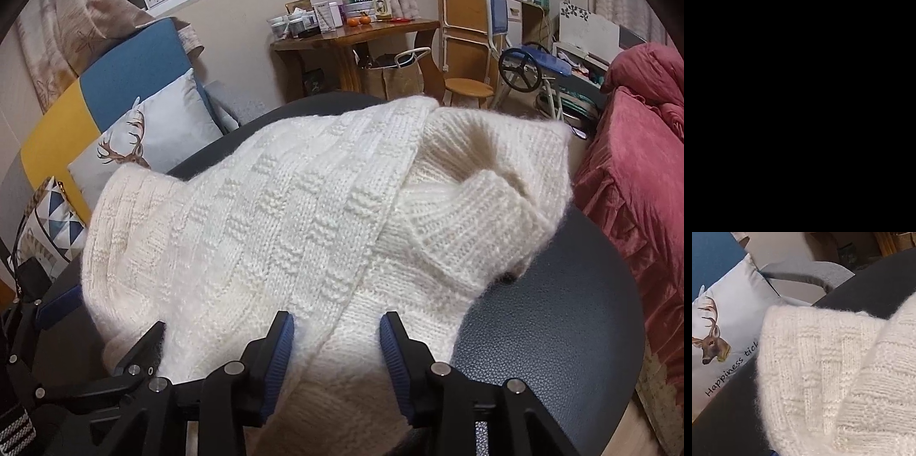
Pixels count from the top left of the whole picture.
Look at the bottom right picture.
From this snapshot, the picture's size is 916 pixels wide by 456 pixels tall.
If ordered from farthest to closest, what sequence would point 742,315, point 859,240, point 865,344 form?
point 859,240
point 742,315
point 865,344

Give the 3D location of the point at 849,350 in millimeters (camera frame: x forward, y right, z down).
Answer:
(149, 31, 4)

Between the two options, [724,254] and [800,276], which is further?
[724,254]

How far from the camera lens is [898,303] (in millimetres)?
255

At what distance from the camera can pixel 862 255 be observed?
3.756 feet

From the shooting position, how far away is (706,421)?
1.001 feet

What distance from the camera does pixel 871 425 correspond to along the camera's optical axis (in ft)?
0.346

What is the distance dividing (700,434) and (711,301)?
0.502 meters

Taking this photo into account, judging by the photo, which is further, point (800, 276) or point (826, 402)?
point (800, 276)

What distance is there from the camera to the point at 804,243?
115.6 centimetres

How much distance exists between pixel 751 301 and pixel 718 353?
0.620 ft

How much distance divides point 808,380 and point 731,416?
0.185 m

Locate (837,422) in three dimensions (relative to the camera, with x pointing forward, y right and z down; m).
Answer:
(0.116, 0.018, 0.042)

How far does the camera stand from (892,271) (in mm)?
323

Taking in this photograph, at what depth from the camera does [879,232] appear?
30.24 inches

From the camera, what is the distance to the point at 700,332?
0.667m

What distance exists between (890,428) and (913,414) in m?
0.014
